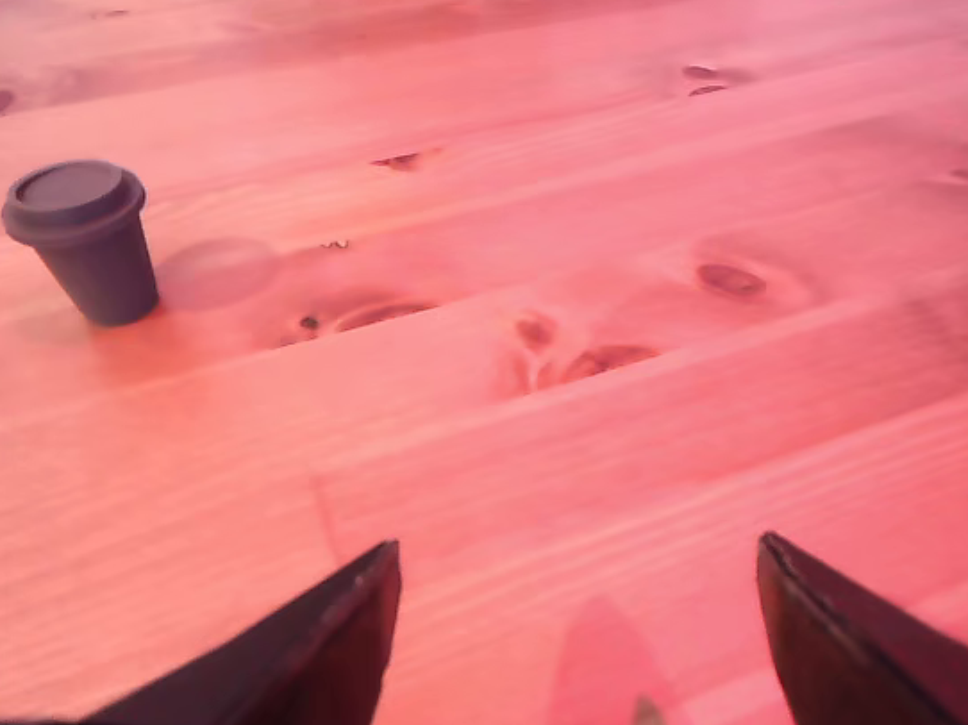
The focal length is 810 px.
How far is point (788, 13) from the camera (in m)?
0.417
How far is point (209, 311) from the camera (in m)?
0.251
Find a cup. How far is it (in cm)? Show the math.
Position in the image: (75, 211)
Endpoints: (53, 274), (144, 190)
Size in pixels = √((144 − 53)² + (274 − 190)²) = 124 px
True size ≈ 3.4 cm
Depth = focal length × true size / size in pixels = 810 × 3.4 / 124 = 22.2 cm
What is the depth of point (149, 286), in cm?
24.5
